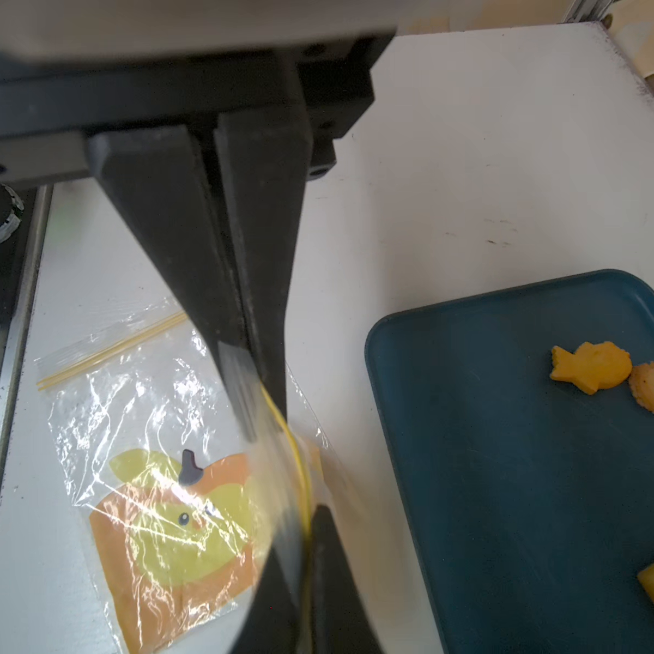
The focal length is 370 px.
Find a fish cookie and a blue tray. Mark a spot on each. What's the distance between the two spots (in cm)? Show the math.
Fish cookie: at (597, 366), depth ~ 29.0 cm
Blue tray: at (553, 491), depth ~ 26.4 cm
Gap in the image plane ~ 9.7 cm
Depth gap = 29.0 - 26.4 = 2.6 cm
Straight-line distance = sqrt(gap in the image plane**2 + depth gap**2) = sqrt(9.7**2 + 2.6**2) = 10.0 cm
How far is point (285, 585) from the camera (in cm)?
6.9
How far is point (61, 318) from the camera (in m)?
0.319
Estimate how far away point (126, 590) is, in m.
0.241
